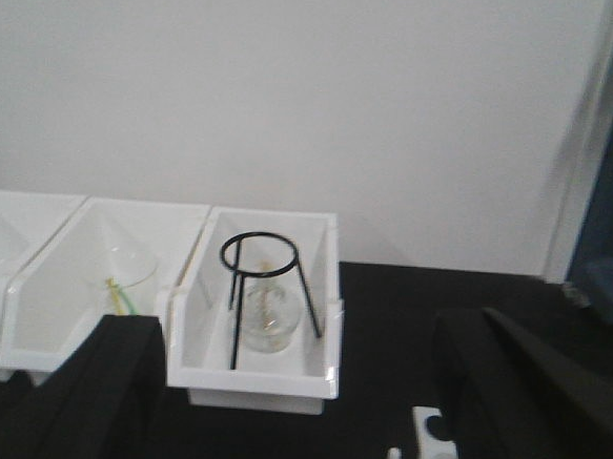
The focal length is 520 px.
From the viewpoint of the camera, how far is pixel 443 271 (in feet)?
2.41

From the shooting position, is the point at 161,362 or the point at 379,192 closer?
the point at 161,362

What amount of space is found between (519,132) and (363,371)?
1.114ft

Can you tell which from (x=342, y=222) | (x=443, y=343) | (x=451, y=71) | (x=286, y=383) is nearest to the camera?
(x=443, y=343)

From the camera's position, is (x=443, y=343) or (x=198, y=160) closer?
(x=443, y=343)

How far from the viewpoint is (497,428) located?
0.08 metres

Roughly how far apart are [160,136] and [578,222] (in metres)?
0.55

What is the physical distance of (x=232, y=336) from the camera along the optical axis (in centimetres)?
52.0

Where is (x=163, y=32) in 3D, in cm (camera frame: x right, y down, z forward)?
(-16.7, -23.1, 59.5)

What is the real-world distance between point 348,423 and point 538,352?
448 millimetres

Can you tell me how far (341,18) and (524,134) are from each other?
10.27 inches

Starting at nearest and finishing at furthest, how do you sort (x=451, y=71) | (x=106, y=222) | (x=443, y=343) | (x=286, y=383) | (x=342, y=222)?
(x=443, y=343)
(x=286, y=383)
(x=451, y=71)
(x=106, y=222)
(x=342, y=222)

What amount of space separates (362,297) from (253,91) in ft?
0.97

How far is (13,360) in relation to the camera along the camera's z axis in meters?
0.48

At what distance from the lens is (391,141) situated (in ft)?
2.11

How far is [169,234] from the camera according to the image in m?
0.66

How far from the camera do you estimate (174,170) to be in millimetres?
687

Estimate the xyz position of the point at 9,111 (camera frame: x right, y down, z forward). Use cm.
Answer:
(-38.2, -15.2, 65.8)

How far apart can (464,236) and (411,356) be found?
0.20 m

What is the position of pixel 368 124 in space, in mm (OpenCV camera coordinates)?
(77, -130, 635)

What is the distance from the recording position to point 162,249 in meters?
0.67

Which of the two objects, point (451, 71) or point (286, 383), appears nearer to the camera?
point (286, 383)

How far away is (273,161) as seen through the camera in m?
0.67
